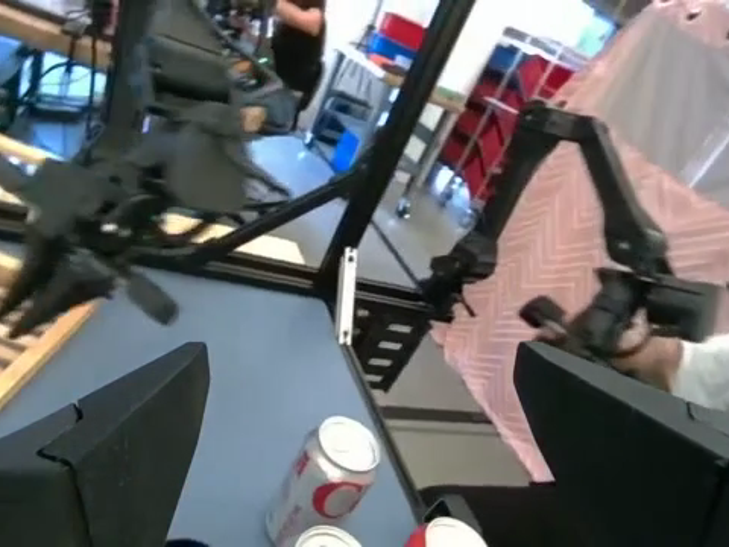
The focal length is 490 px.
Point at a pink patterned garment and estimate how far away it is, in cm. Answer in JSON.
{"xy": [550, 245], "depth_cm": 190.4}
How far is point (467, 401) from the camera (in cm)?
210.5
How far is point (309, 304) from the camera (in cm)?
84.0
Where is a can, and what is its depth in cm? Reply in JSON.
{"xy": [328, 480], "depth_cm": 33.9}
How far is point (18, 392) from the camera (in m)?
0.461
